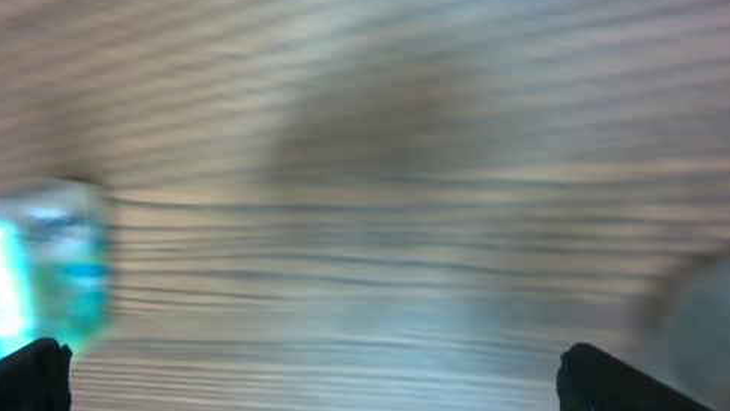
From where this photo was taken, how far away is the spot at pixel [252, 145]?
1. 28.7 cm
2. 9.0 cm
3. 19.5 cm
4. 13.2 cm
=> 3.
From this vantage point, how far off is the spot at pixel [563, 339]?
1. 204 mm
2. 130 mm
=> 1.
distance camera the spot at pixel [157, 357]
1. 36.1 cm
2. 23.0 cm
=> 2.
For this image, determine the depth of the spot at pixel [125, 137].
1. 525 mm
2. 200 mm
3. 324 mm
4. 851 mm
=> 2.
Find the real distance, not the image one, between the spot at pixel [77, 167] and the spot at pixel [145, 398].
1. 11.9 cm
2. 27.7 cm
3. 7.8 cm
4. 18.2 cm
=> 1.
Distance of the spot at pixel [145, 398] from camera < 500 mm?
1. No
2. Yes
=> 2.
